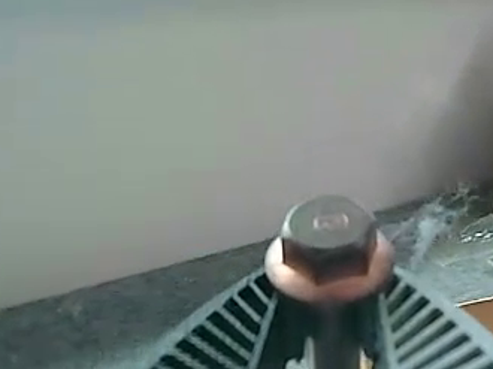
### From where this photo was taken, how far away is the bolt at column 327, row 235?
Around 112 millimeters.

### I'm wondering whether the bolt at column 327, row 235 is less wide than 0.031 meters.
yes

